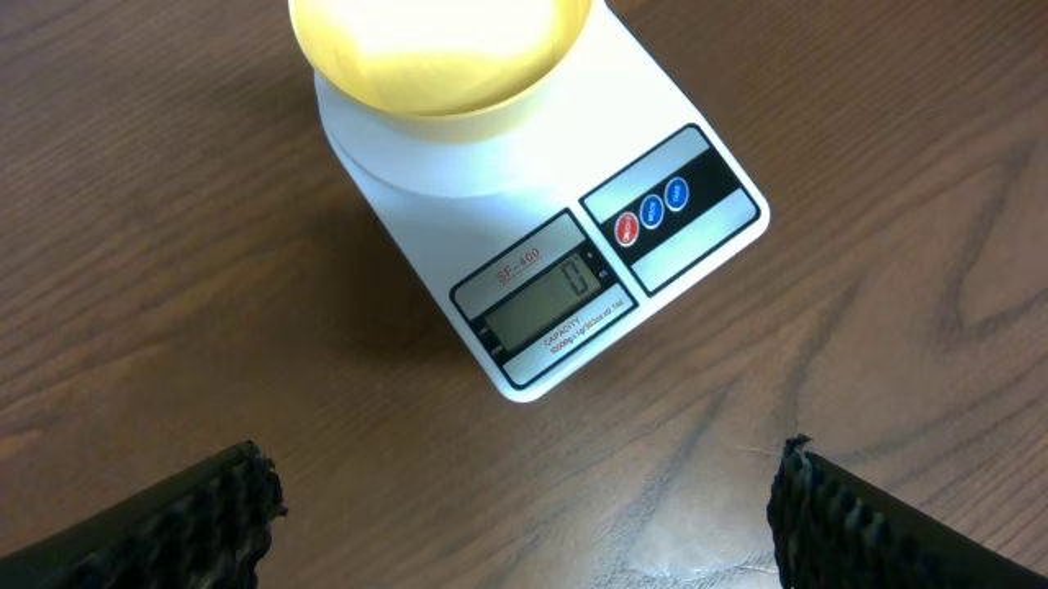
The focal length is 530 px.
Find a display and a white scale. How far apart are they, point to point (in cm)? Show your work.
Display: pixel (565, 287), depth: about 24.0 cm
White scale: pixel (559, 221), depth: about 24.2 cm
Difference in the image plane: about 3.0 cm
Depth difference = 24.2 - 24.0 = 0.2 cm
Straight-line distance = sqrt(difference in the image plane^2 + depth difference^2) = sqrt(3.0^2 + 0.2^2) = 3.0 cm
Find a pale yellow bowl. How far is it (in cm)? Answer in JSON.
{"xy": [438, 62], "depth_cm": 23.8}
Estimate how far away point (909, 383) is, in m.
0.242
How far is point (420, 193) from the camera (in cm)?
23.7
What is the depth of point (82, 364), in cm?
26.2
